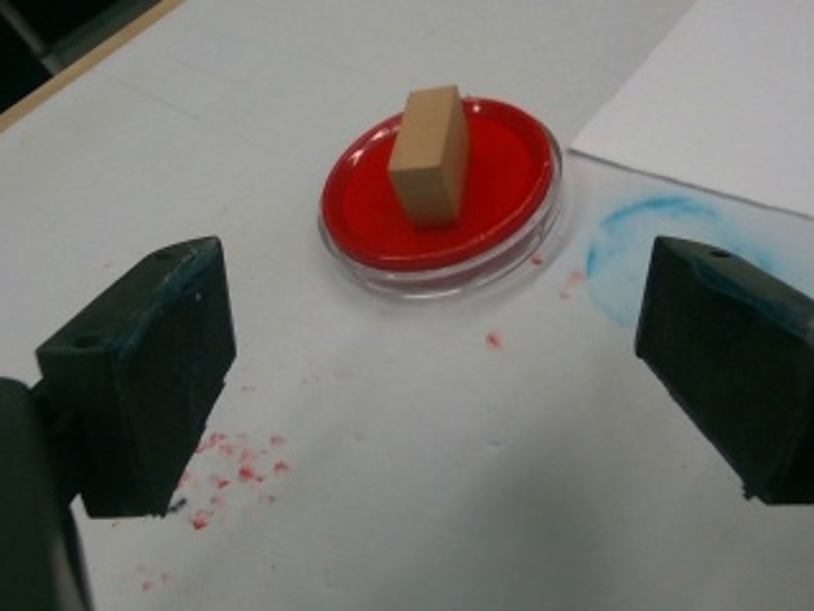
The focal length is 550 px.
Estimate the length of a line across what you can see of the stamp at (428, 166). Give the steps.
Actual size ≈ 4.0 cm
Edges: (428, 90), (428, 225)
Size in pixels = 225 - 90 = 135 px
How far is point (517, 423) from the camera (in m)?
0.134
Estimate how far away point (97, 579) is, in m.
0.143
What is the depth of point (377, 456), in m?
0.140
